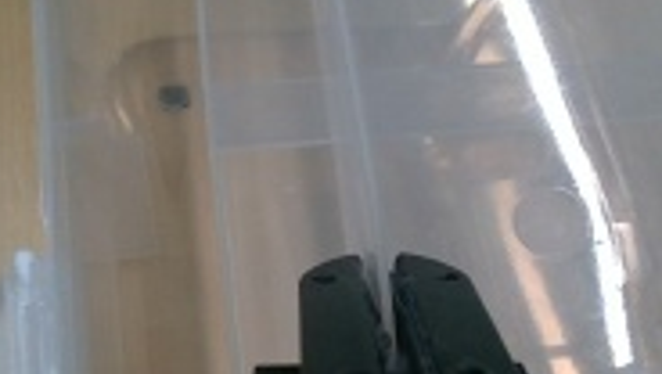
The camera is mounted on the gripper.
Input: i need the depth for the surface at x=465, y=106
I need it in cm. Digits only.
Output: 20.3
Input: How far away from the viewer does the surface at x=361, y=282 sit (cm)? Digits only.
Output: 10.7
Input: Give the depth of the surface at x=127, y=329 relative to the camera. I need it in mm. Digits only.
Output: 270
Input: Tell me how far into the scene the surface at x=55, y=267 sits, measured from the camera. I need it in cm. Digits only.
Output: 18.0
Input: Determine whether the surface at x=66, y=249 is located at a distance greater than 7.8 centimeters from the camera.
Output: Yes.
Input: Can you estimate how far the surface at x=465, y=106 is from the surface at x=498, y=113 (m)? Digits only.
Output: 0.009
